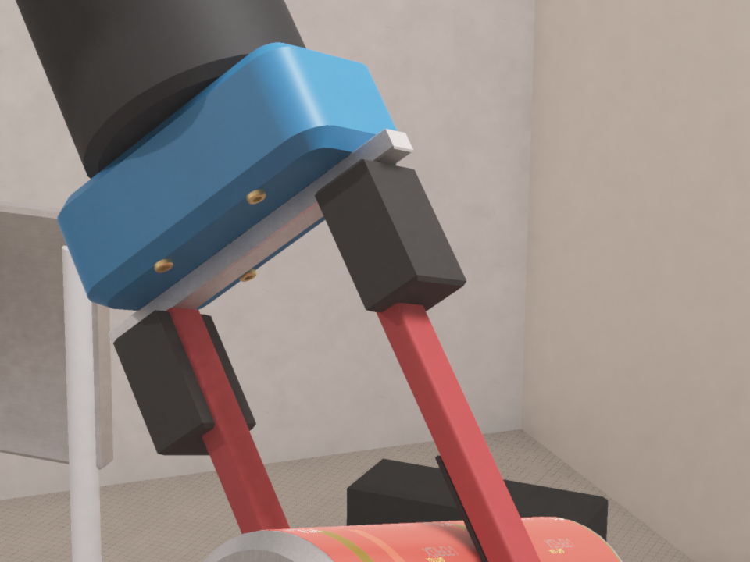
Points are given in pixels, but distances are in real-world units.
Between pixel (297,19) and pixel (627,404), what's the distance? Reply in plain English.

Around 0.82 m.

What is the distance between the camera and pixel (171,164)? Reply in plain English.

Estimated at 0.55 m.

Guess how far pixel (297,19) is from the lens. Reply in plain English.

3.51 m or so.

Depth estimate for pixel (116,314), please. Reply in plain English.

The depth is 3.53 m.

Identify the one closer to the camera: pixel (66,453) or pixel (26,517). Reply in plain English.

It looks like pixel (66,453) is nearer.

How far away from the viewer does pixel (627,404) sit? Reply in plain English.

It's about 3.49 m away.

the depth at pixel (388,78)? Reply in plain English.

I'd say 3.60 m.

